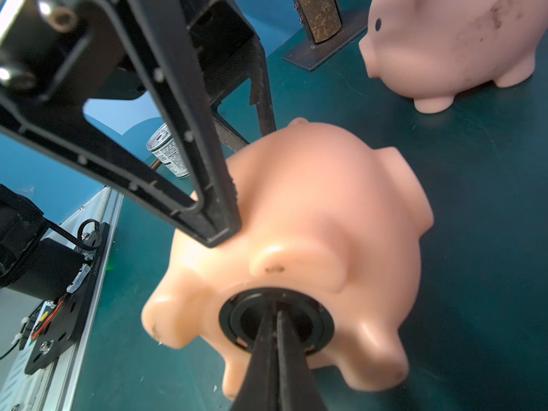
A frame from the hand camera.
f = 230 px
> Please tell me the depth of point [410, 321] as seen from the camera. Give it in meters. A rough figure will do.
0.13 meters
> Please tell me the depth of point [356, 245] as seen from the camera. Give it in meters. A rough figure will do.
0.08 meters
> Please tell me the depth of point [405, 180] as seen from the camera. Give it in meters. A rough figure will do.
0.10 meters
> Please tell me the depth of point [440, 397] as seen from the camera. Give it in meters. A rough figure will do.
0.11 meters
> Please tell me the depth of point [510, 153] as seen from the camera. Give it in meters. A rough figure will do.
0.15 meters
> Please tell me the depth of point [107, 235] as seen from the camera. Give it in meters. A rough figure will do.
0.39 meters
